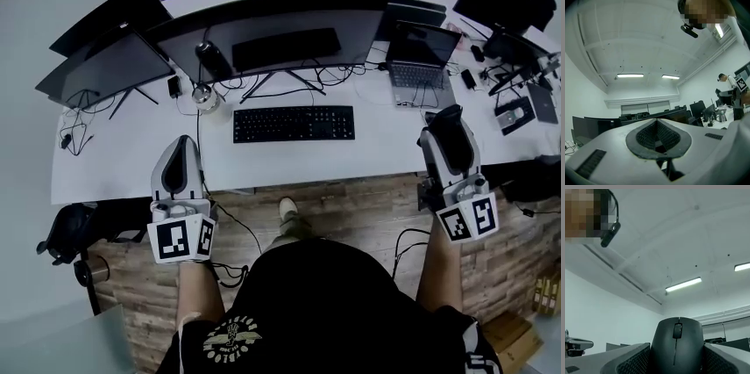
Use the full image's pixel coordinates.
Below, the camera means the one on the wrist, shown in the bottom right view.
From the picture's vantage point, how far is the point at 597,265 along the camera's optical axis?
2.580 metres

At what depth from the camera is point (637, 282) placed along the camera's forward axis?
11.924ft

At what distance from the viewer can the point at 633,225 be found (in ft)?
6.758

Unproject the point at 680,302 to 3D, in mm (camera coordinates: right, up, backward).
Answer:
(1070, -963, -3895)

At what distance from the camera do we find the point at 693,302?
349.0cm

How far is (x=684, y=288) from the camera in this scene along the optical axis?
3644mm

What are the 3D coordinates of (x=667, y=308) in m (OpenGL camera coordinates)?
(0.469, -1.350, -4.200)

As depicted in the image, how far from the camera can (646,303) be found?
142.97 inches

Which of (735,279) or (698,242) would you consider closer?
(698,242)

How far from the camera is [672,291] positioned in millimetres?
3915

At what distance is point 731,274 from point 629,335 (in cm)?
403.4

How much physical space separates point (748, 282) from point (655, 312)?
13.688 ft

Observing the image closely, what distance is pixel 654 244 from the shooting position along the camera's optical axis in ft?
7.237

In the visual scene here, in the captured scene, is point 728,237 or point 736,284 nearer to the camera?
point 728,237

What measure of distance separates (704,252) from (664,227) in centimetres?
126.4

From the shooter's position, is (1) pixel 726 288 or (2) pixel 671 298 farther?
(2) pixel 671 298

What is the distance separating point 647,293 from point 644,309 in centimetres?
70.6
